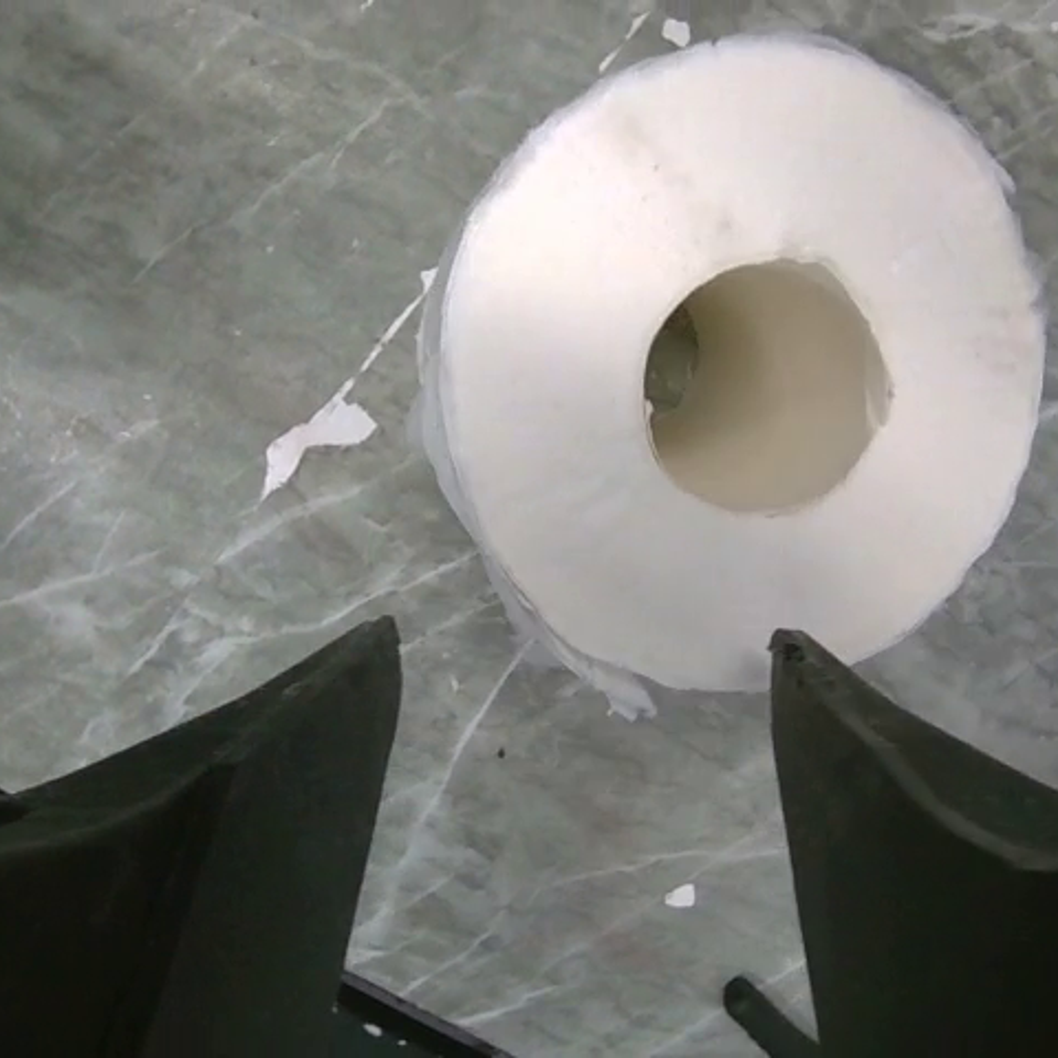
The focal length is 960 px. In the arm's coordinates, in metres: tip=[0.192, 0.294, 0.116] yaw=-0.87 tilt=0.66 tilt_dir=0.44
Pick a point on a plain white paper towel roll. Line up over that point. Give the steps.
Plain white paper towel roll: at (757, 188)
Spot straight below the gripper: (572, 633)
Gap right in the picture ≈ 0.030 m
Gap up in the picture ≈ 0.069 m
Picture right, in the arm's axes = (cos(yaw), sin(yaw)) = (cos(-0.87), sin(-0.87)) = (0.645, -0.764)
Picture up, in the arm's axes = (-sin(yaw), cos(yaw)) = (0.764, 0.645)
Move = gap right × picture right + gap up × picture up = 0.030 × (0.645, -0.764) + 0.069 × (0.764, 0.645) = (0.072, 0.022) m
Goal = tip + move = (0.192, 0.294) + (0.072, 0.022) = (0.264, 0.316) m
Distance to move = √(0.072² + 0.022²) = 0.075 m
Already lined up (within 0.02 m)? 0.075 ≥ 0.02, so no
